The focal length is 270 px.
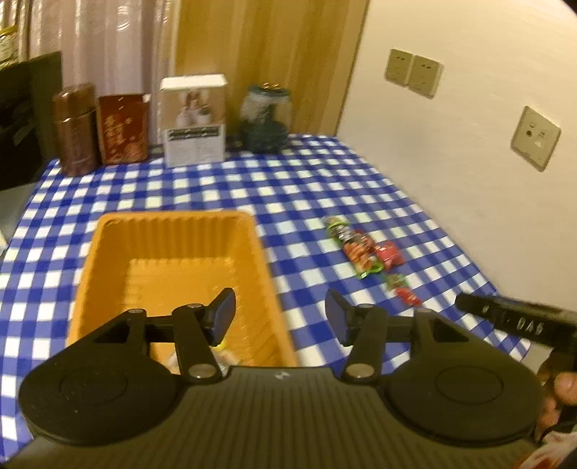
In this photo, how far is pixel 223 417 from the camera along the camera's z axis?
0.045 metres

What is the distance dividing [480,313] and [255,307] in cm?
22.6

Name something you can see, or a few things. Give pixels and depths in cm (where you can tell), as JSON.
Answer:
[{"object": "red box", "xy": [122, 128], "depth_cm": 47.0}, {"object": "brown canister", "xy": [74, 130], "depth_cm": 40.7}, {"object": "white box", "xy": [194, 118], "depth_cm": 49.5}, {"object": "orange tray", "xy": [172, 231], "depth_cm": 33.8}, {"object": "glass jar", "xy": [264, 118]}]

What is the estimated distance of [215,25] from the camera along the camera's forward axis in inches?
18.88

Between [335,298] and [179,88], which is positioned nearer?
[335,298]

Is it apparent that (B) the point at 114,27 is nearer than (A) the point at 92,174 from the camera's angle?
No

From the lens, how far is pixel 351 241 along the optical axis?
419mm

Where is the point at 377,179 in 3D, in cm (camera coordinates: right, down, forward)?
(24.2, -12.3, 64.2)

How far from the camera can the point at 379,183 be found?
2.071 feet

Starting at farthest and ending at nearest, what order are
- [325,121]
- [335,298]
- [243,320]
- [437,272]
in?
1. [325,121]
2. [437,272]
3. [243,320]
4. [335,298]

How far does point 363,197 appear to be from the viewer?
0.565 meters

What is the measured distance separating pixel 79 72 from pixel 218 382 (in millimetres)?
1597

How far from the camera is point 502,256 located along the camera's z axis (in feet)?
1.264

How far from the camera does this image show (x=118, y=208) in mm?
417

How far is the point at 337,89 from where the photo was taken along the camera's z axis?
71.9 cm

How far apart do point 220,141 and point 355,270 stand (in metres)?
0.385

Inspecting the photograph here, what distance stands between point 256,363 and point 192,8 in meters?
0.681

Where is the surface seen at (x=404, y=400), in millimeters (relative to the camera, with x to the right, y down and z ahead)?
(27, 38, 46)
